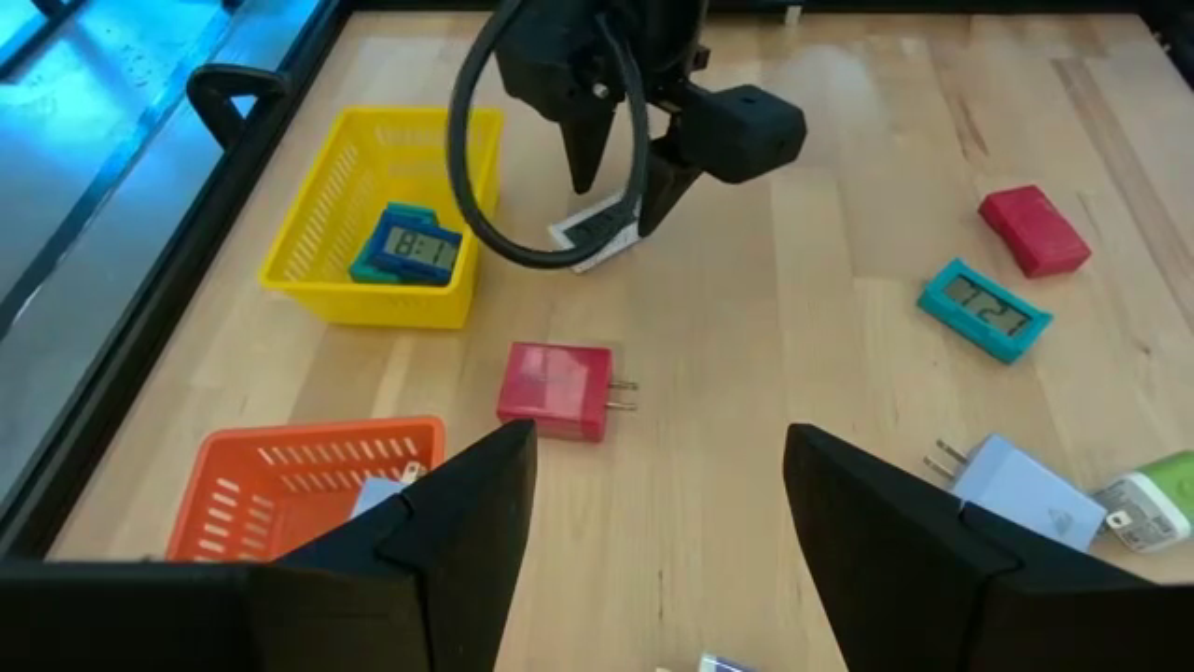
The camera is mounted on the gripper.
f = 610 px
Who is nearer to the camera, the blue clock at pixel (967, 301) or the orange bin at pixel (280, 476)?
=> The orange bin.
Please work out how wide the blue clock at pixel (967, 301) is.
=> Roughly 1.4 in.
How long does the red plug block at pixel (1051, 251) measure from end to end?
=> Roughly 2.5 in.
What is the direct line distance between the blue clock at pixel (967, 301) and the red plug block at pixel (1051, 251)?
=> Roughly 2.7 in.
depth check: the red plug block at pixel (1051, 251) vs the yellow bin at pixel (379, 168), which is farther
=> The yellow bin.
